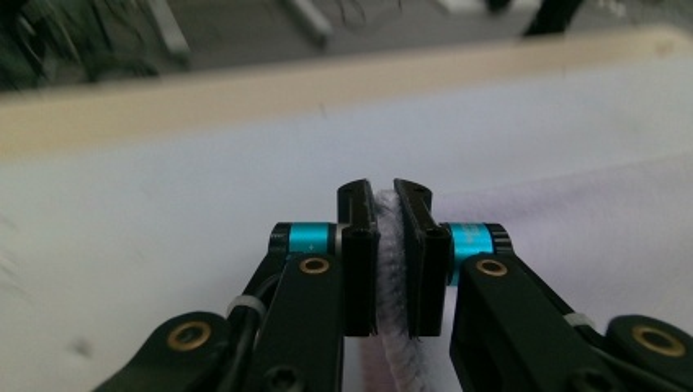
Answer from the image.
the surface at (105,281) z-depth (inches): 5.4
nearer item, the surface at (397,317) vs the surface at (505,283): surface at (505,283)
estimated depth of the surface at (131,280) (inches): 5.4
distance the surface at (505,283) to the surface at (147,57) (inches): 61.8
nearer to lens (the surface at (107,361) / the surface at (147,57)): surface at (107,361)
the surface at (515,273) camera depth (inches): 2.7
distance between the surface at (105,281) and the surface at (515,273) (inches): 5.7
